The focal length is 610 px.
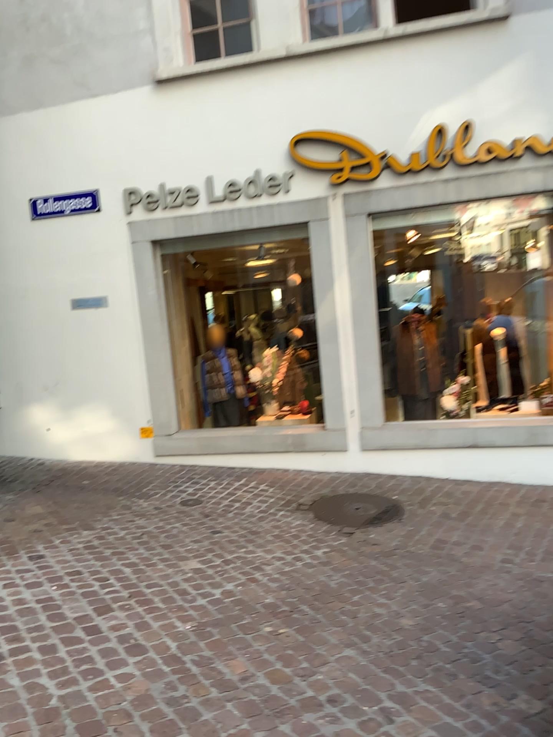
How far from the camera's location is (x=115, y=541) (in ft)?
12.9

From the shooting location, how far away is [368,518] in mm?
4527

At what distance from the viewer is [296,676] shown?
246 cm

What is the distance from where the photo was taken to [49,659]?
2.53 m

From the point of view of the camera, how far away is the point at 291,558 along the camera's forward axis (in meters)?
3.74

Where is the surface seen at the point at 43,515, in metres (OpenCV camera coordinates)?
(-1.69, 1.08, 4.43)

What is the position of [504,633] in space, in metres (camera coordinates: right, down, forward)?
(1.05, 1.24, 2.85)

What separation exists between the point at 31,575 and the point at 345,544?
191cm

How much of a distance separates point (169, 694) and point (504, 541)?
2.55 metres

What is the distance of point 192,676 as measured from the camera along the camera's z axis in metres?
2.44

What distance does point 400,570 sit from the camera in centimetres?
358

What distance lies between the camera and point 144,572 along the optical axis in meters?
3.45

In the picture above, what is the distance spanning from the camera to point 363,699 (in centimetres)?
233

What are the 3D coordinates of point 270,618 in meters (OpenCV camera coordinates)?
(-0.03, 1.21, 2.94)
